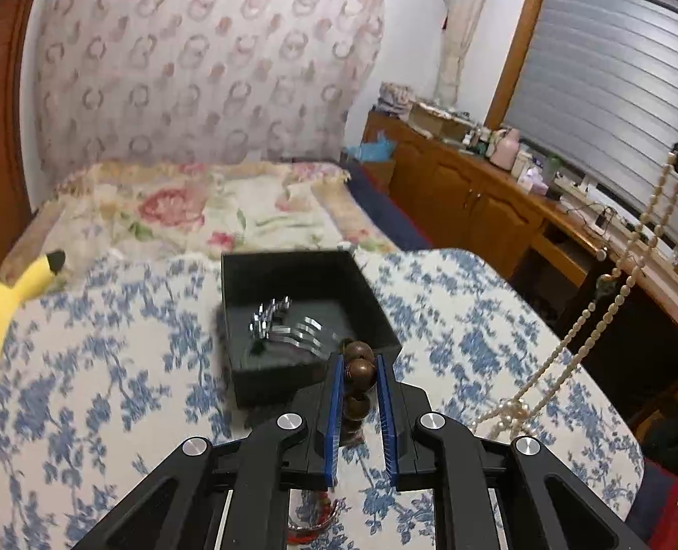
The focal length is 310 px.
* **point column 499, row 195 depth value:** 1.29 m.
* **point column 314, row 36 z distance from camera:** 1.55 m.
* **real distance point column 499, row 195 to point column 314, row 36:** 1.50 m.
